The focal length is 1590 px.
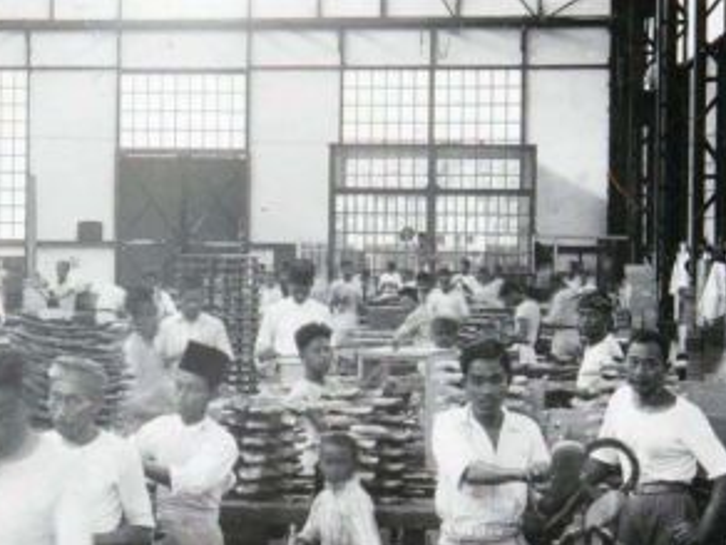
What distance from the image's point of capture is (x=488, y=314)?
1874 cm

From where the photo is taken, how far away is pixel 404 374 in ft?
43.8

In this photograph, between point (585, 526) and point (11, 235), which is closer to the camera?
point (585, 526)

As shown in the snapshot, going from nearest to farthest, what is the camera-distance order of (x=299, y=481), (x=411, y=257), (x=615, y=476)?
(x=615, y=476), (x=299, y=481), (x=411, y=257)

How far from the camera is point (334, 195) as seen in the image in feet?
89.6

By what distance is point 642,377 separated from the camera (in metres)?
7.77

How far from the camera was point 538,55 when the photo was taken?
2730 cm

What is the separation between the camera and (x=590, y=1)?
2721 cm

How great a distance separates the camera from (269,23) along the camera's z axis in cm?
2720

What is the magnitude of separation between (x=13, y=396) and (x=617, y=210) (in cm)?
2306

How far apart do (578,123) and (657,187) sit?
20.6 feet

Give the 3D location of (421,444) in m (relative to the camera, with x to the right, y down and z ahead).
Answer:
(0.36, 1.05, 9.74)

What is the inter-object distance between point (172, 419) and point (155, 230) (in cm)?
2023

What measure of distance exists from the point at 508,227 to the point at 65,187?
7651 mm

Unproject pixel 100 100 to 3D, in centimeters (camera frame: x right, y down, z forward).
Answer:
(-453, -295, 2749)

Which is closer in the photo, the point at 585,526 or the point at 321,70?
the point at 585,526

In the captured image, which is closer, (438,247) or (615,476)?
(615,476)

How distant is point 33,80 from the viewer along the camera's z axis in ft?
90.3

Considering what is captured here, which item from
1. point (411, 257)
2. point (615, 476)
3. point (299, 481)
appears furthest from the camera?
point (411, 257)

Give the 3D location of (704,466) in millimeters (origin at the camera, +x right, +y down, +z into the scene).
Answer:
(1604, 913, 7495)

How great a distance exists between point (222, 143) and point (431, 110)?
11.9 feet

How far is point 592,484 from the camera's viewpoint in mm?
6373

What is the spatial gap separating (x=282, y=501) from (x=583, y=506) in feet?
6.49
